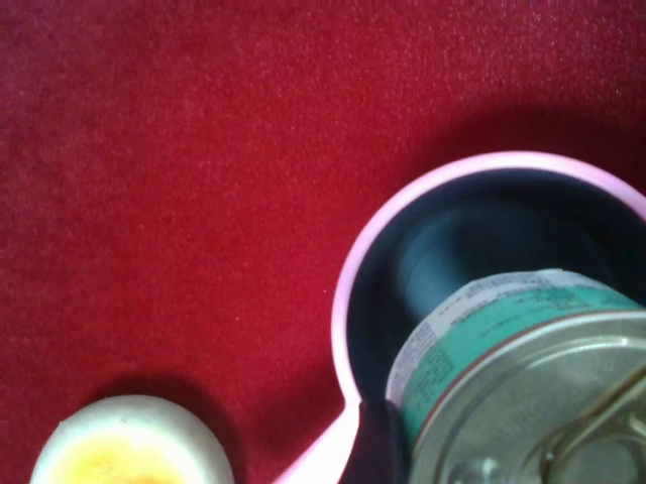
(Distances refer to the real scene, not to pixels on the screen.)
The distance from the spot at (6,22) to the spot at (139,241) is 94 millimetres.
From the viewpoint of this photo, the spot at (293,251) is 197 millimetres away.
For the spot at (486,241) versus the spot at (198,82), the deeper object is the spot at (198,82).
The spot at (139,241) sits 209 millimetres from the camera.
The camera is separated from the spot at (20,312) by 217 millimetres.
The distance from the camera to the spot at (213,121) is 204 millimetres.
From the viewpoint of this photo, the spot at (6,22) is 221 millimetres away.
